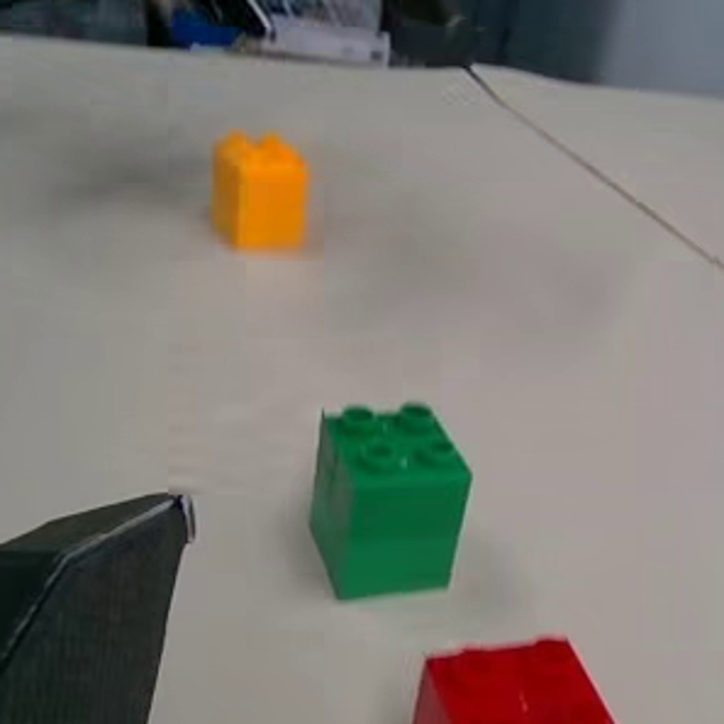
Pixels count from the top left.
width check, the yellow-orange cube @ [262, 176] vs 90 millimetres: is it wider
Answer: no
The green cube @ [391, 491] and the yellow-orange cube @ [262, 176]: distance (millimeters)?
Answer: I'd say 206 millimetres.
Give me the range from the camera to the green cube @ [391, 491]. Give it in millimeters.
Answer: Roughly 226 millimetres.
